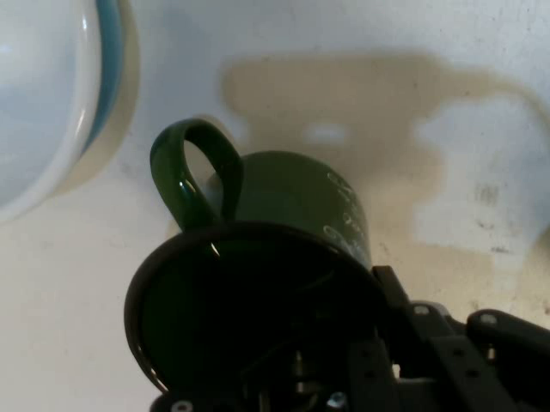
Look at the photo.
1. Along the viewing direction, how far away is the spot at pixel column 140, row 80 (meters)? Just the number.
0.247
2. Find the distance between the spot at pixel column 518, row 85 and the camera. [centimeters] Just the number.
21.3
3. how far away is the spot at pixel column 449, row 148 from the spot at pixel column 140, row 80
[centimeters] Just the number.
14.5
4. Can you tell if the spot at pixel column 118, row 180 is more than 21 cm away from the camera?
yep
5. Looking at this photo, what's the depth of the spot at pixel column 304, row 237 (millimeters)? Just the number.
142
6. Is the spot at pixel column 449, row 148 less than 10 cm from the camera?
nope
